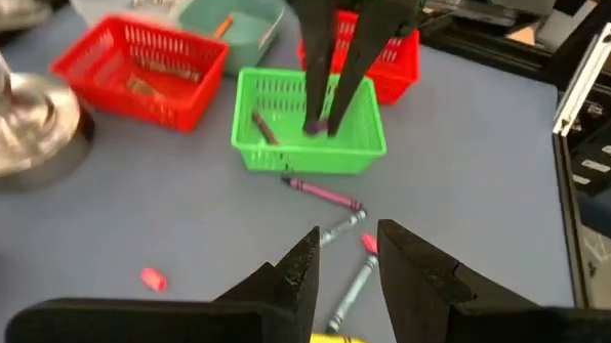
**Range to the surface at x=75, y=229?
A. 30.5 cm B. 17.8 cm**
A.

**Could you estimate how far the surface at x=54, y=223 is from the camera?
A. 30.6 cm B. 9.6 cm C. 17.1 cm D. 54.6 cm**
A.

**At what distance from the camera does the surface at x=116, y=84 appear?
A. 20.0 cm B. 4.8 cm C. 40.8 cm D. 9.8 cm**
C.

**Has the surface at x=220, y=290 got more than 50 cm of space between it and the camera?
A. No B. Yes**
A.

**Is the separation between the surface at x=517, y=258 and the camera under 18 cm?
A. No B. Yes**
A.

